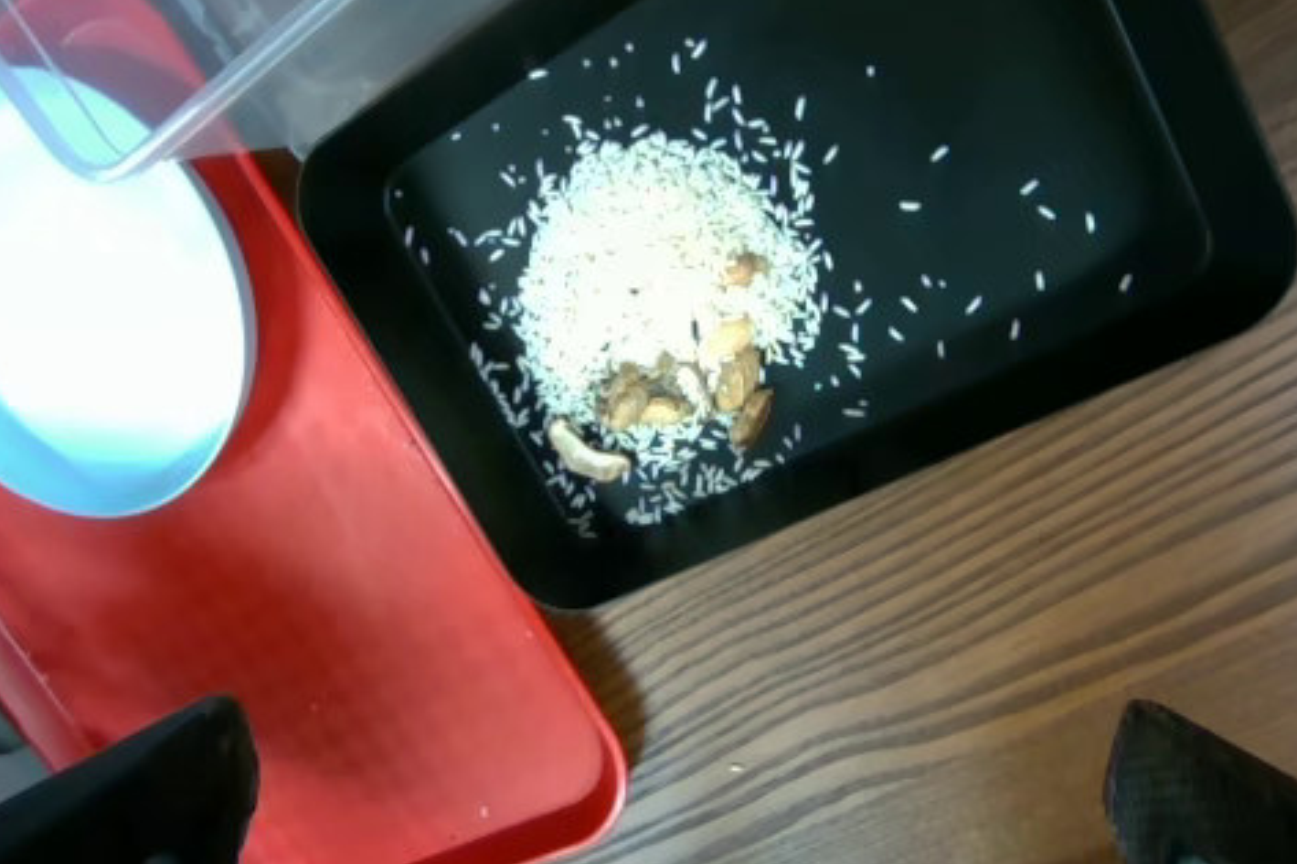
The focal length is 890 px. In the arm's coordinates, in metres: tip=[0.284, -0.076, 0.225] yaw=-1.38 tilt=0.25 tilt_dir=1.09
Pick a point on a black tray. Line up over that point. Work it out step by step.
Black tray: at (1128, 171)
Going straight down, the gripper lands at: (814, 342)
Gap right in the picture ≈ 0.095 m
Gap up in the picture ≈ 0.059 m
Picture right, in the arm's axes = (cos(yaw), sin(yaw)) = (cos(-1.38), sin(-1.38)) = (0.190, -0.982)
Picture up, in the arm's axes = (-sin(yaw), cos(yaw)) = (0.982, 0.190)
Move = gap right × picture right + gap up × picture up = 0.095 × (0.190, -0.982) + 0.059 × (0.982, 0.190) = (0.076, -0.082) m
New position = tip + move = (0.284, -0.076) + (0.076, -0.082) = (0.360, -0.158) m
Length of the move = √(0.076² + (-0.082)²) = 0.112 m
Lined up to begin with (within 0.02 m)? 0.112 ≥ 0.02, so no
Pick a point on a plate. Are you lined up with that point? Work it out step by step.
Plate: at (58, 308)
Going straight down, the gripper lands at: (814, 342)
Gap right in the picture ≈ -0.322 m
Gap up in the picture ≈ 0.000 m
Picture right, in the arm's axes = (cos(yaw), sin(yaw)) = (cos(-1.38), sin(-1.38)) = (0.190, -0.982)
Picture up, in the arm's axes = (-sin(yaw), cos(yaw)) = (0.982, 0.190)
Move = gap right × picture right + gap up × picture up = -0.322 × (0.190, -0.982) + 0.000 × (0.982, 0.190) = (-0.061, 0.316) m
New position = tip + move = (0.284, -0.076) + (-0.061, 0.316) = (0.223, 0.240) m
Length of the move = √((-0.061)² + 0.316²) = 0.322 m
Lined up (within 0.02 m)? 0.322 ≥ 0.02, so no
